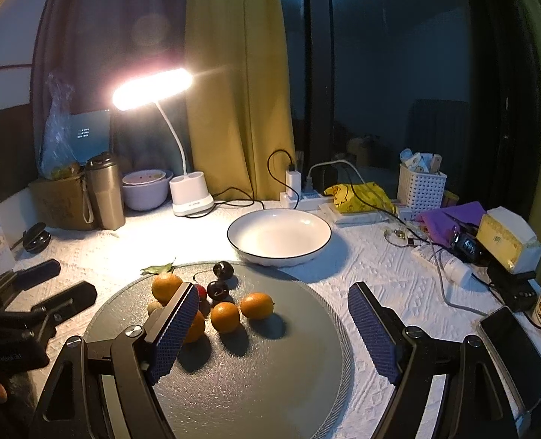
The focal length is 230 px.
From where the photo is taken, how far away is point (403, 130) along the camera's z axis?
592mm

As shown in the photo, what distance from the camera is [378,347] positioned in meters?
0.074

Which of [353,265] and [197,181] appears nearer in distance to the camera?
[353,265]

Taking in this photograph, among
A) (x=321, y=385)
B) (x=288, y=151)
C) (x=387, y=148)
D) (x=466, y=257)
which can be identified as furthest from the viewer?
(x=387, y=148)

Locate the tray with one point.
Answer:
[268,389]

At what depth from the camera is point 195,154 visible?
55.5 cm

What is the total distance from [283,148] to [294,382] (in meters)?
0.476

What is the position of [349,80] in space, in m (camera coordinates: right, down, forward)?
(0.211, -0.373, 0.515)

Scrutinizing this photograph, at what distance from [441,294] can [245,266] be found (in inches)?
11.81

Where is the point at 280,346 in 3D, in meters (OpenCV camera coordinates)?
(0.010, 0.132, 0.216)

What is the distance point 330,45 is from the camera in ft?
1.526

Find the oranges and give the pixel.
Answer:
(257,305)

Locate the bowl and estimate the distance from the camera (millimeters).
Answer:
(279,235), 424 millimeters

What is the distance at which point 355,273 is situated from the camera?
32.4 cm

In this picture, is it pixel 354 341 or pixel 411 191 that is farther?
pixel 411 191

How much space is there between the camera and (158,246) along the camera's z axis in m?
0.395

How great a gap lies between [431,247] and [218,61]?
0.557 m

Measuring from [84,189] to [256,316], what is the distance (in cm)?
45.0

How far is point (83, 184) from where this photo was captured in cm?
37.8

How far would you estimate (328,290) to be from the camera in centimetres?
29.5
